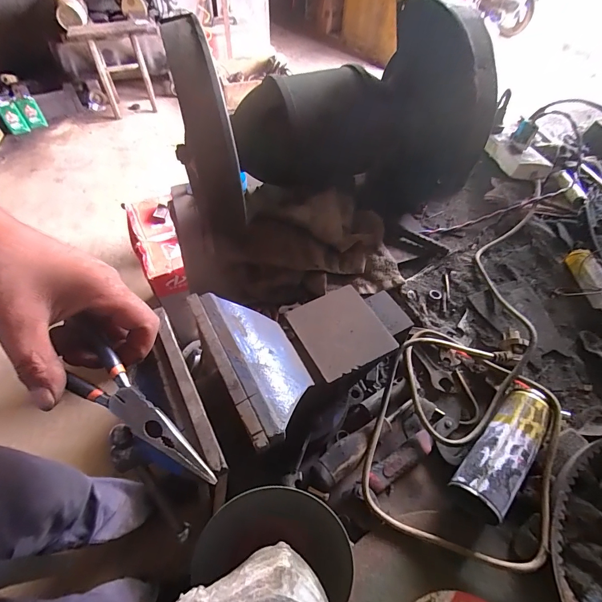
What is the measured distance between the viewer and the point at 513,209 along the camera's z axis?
641mm

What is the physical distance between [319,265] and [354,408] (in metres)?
0.199

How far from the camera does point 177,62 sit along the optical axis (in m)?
0.348

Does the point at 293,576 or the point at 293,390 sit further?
the point at 293,390

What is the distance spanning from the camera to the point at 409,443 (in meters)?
0.402

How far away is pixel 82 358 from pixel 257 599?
8.17 inches

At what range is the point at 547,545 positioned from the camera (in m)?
0.335

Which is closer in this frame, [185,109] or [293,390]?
[293,390]

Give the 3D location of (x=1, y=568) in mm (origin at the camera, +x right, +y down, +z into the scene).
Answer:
(-341, 304, 377)

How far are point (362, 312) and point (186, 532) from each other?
301mm

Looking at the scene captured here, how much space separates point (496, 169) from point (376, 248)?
370 mm

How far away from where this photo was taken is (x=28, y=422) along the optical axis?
1.205 metres

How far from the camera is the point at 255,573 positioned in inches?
6.89

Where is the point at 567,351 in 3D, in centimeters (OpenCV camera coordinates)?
(36.9, 7.1, 48.7)

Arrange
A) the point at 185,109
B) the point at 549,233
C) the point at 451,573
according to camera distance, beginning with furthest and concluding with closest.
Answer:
1. the point at 549,233
2. the point at 185,109
3. the point at 451,573

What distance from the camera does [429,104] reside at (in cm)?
48.9

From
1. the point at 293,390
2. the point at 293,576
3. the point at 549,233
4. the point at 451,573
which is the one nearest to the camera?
the point at 293,576

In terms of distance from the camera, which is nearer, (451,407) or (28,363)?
(28,363)

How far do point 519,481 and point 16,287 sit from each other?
46.7cm

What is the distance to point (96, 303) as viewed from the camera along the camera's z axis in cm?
24.3

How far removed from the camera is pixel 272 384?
0.909 feet

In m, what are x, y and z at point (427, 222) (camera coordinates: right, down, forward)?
(0.229, -0.141, 0.631)

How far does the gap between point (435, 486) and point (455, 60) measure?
20.97 inches
